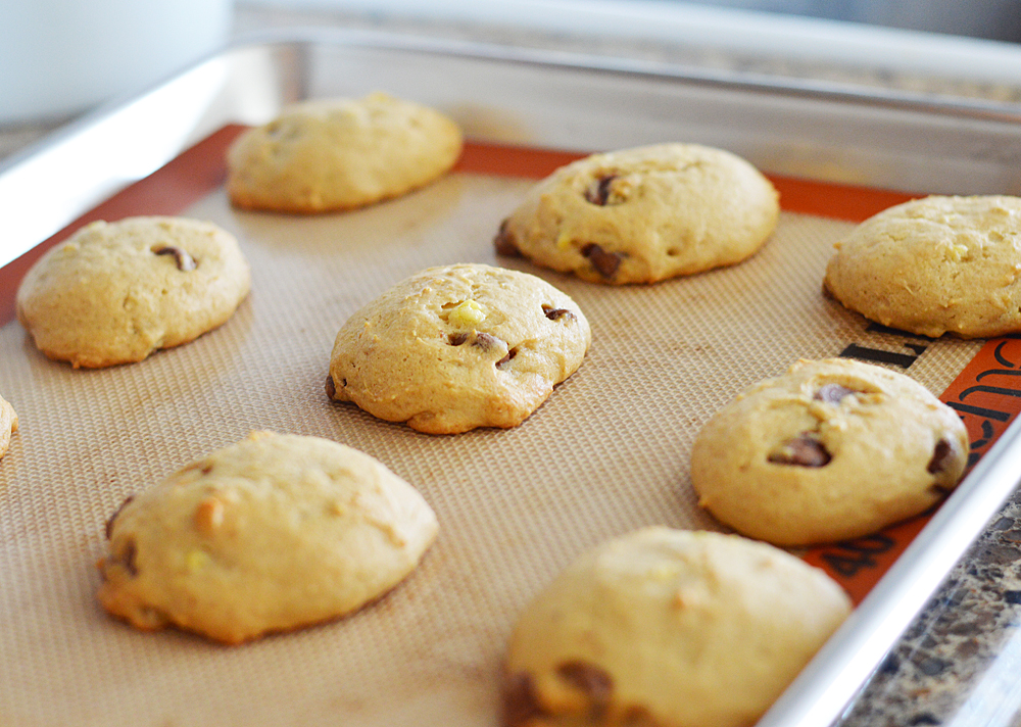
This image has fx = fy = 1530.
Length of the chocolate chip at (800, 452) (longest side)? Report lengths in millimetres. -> 12mm
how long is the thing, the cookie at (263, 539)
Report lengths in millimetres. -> 62mm
